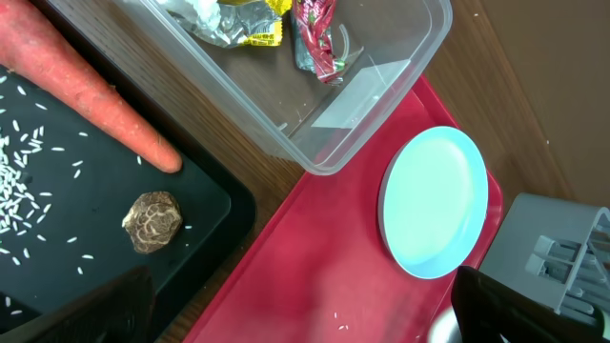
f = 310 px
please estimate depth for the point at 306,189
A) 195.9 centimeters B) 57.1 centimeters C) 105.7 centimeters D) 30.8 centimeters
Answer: D
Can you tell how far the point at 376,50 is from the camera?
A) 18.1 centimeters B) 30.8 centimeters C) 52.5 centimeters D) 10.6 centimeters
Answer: B
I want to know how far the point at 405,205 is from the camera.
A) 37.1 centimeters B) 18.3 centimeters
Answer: A
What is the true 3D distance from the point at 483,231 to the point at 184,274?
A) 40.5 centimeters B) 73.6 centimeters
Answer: A
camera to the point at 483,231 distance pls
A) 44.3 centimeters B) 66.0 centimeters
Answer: A
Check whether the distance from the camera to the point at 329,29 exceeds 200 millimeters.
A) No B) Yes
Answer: B
